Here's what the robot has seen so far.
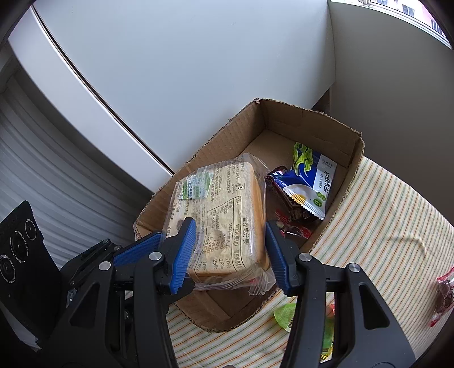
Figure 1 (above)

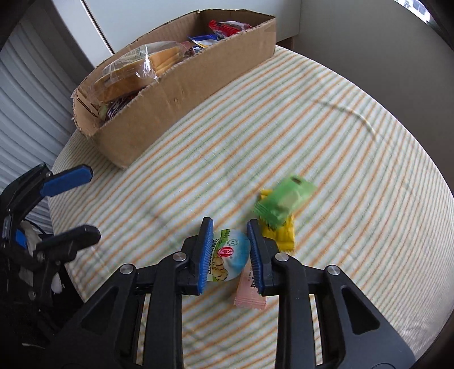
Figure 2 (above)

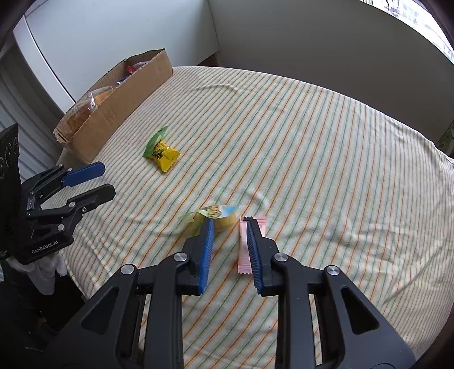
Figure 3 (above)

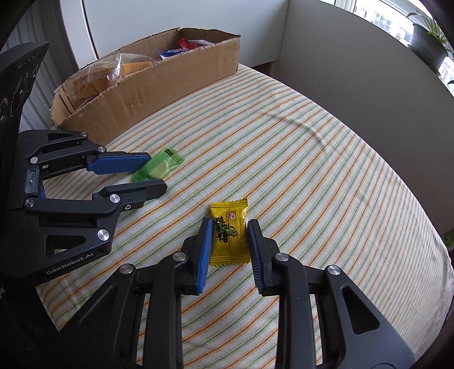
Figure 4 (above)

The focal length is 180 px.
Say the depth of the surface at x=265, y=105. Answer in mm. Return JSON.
{"value_mm": 192}

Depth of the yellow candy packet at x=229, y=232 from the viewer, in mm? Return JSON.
{"value_mm": 113}

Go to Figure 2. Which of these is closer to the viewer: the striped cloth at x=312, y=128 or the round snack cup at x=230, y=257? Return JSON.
{"value": "round snack cup"}

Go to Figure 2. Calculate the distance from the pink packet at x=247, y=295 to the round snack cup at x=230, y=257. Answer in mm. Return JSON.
{"value_mm": 31}

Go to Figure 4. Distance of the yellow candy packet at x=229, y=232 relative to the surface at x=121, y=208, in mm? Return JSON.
{"value_mm": 74}

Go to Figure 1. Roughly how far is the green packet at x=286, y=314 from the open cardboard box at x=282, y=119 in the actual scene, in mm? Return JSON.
{"value_mm": 249}

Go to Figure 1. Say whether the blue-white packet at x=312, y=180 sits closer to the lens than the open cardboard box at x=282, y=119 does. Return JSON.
{"value": true}

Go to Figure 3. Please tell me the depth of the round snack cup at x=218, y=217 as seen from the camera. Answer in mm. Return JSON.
{"value_mm": 130}

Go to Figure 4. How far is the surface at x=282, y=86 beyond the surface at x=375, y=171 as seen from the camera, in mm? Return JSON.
{"value_mm": 67}

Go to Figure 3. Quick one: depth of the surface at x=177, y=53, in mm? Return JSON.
{"value_mm": 477}

